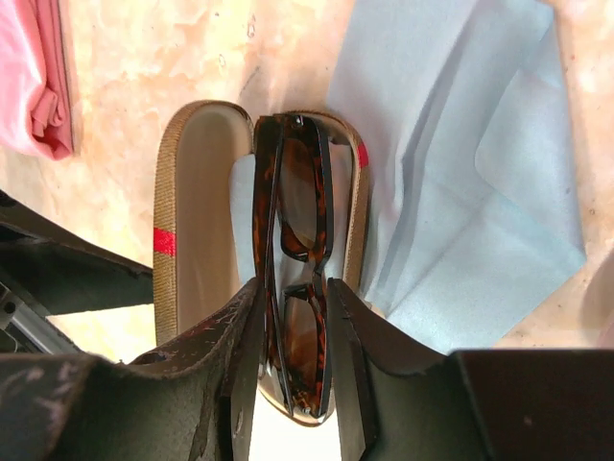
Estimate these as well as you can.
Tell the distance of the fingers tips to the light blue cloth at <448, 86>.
about 0.098 m
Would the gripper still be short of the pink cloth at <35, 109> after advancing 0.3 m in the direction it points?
no
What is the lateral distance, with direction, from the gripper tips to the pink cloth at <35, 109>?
0.192 m left
